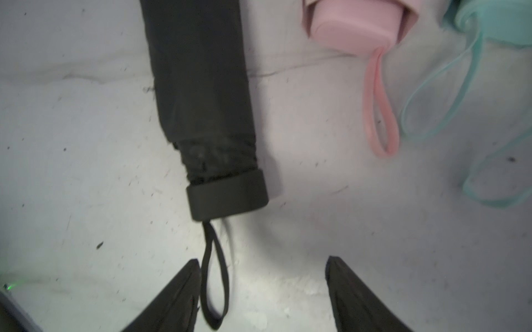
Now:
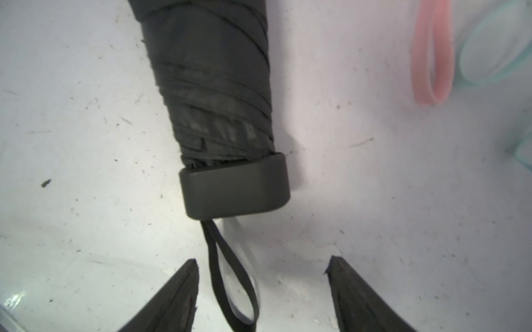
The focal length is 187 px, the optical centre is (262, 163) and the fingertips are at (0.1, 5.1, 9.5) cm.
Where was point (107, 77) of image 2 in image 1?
[144, 160]
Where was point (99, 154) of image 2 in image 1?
[139, 218]
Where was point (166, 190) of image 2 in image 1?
[190, 243]
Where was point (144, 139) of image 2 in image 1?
[171, 204]
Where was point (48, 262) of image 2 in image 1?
[100, 311]
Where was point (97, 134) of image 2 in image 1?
[137, 203]
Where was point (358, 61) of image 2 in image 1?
[327, 129]
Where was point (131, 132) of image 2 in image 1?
[162, 199]
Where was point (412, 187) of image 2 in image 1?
[387, 223]
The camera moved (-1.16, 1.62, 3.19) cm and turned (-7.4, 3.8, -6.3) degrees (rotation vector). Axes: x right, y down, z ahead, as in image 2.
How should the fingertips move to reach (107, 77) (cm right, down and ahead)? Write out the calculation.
Match in image 1: (144, 160)
Lens distortion: small, but non-square pixels can throw off triangulation
Depth ≈ 11.5 cm
Right of the camera ≈ -9.6 cm
Down from the camera ≈ -4.9 cm
From the fingertips = (right, down, depth) - fingertips = (-9.6, -4.9, 11.5) - (0.1, 5.1, 9.5) = (-9.7, -10.0, 2.0) cm
If I closed now, would that point be between the fingertips? no
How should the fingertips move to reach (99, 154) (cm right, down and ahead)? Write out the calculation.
Match in image 1: (139, 218)
Lens distortion: small, but non-square pixels can throw off triangulation
Depth ≈ 11.7 cm
Right of the camera = (x - centre x) · depth / focal length = (99 - 262) · 11.7 / 187 = -10.2 cm
Down from the camera = (y - centre y) · depth / focal length = (154 - 163) · 11.7 / 187 = -0.6 cm
From the fingertips = (right, down, depth) - fingertips = (-10.2, -0.6, 11.7) - (0.1, 5.1, 9.5) = (-10.3, -5.7, 2.2) cm
If I closed now, would that point be between the fingertips? no
